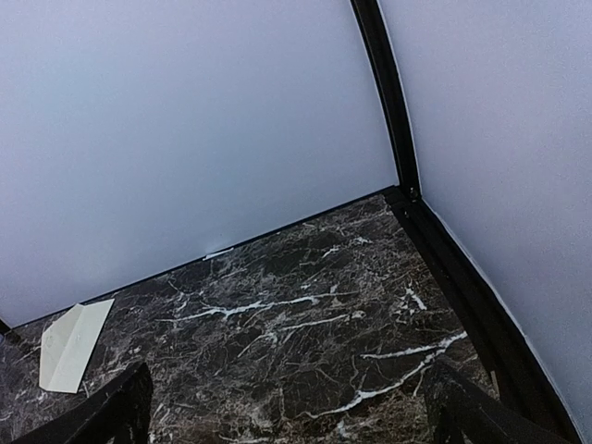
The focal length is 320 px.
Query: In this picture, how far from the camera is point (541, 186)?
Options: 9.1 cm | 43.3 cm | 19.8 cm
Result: 19.8 cm
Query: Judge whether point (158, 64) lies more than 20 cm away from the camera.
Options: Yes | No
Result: Yes
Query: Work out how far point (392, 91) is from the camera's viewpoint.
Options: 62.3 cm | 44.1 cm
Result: 44.1 cm
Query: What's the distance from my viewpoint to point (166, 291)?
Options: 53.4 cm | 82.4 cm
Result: 53.4 cm
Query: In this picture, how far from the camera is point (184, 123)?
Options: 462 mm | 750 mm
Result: 462 mm
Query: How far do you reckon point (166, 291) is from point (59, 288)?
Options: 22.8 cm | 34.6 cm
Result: 34.6 cm
